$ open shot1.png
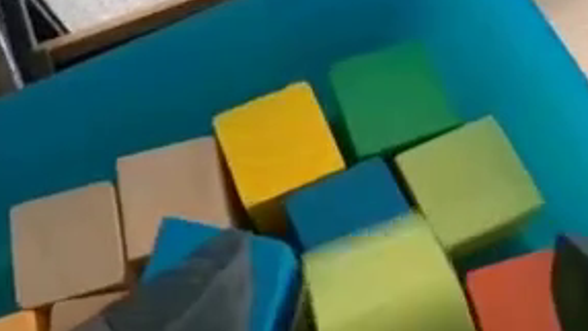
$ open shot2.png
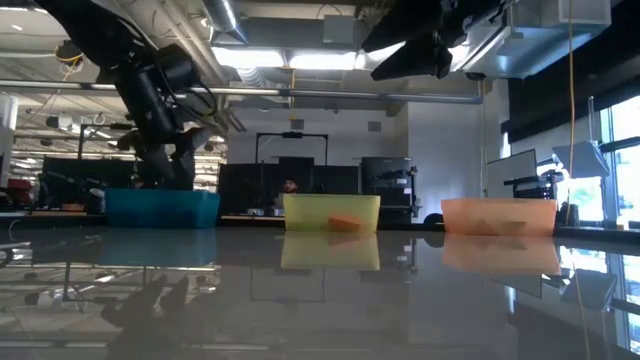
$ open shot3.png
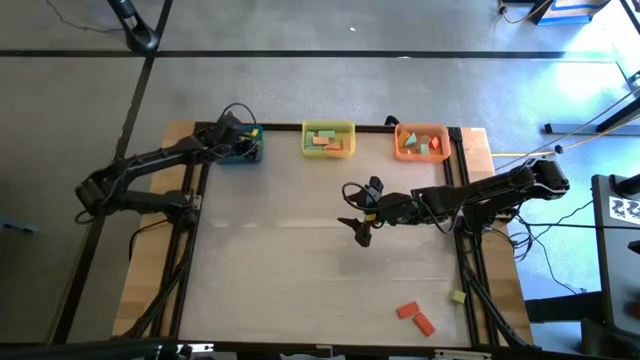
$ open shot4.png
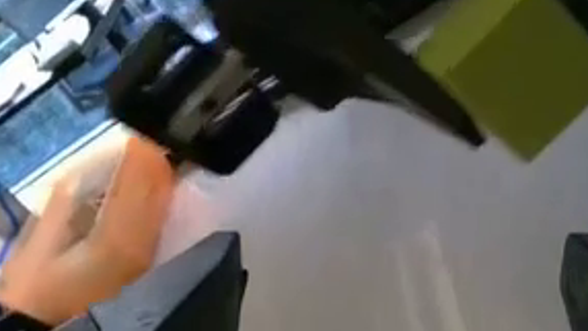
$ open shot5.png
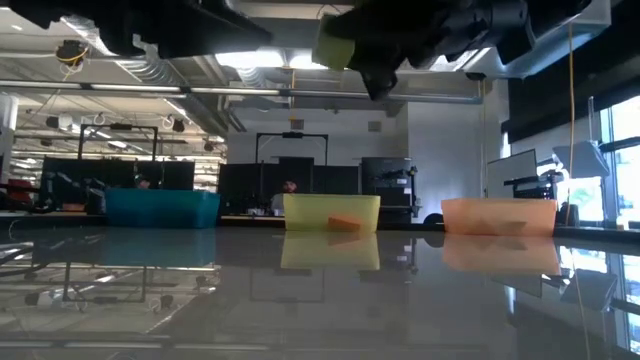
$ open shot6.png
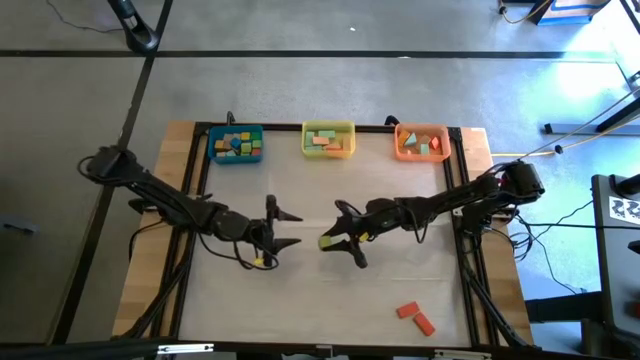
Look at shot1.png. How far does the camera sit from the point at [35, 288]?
0.180m
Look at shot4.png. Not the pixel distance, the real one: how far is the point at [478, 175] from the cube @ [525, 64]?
0.274m
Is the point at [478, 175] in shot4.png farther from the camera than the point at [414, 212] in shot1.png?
yep
